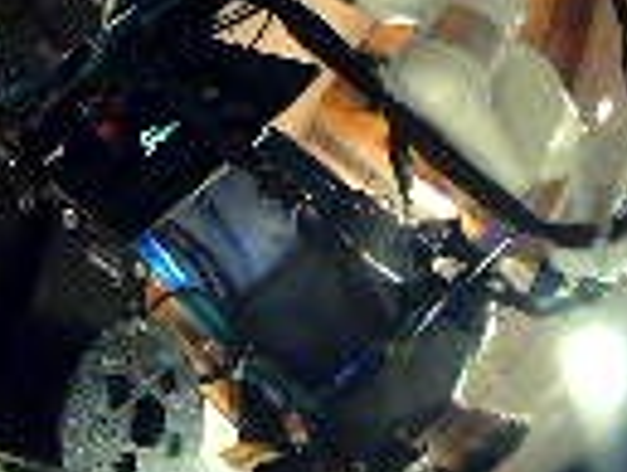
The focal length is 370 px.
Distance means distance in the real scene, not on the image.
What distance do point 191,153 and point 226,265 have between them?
0.401 metres

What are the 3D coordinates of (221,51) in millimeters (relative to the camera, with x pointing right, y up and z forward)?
(-116, 236, 458)

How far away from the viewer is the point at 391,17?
0.339m

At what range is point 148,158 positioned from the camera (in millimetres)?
414

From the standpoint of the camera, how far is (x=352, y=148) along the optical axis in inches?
197.67

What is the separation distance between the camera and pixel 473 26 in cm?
28.3

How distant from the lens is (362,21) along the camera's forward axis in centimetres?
386.3

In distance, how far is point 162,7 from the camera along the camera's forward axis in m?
0.334

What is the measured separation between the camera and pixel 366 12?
0.346 m

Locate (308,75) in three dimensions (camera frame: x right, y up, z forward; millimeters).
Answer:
(0, 169, 405)

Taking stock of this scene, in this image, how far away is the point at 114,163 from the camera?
42.2 cm

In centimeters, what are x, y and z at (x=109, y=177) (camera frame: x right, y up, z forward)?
(-22.8, 4.9, 41.1)

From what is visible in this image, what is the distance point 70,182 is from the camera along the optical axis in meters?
0.418
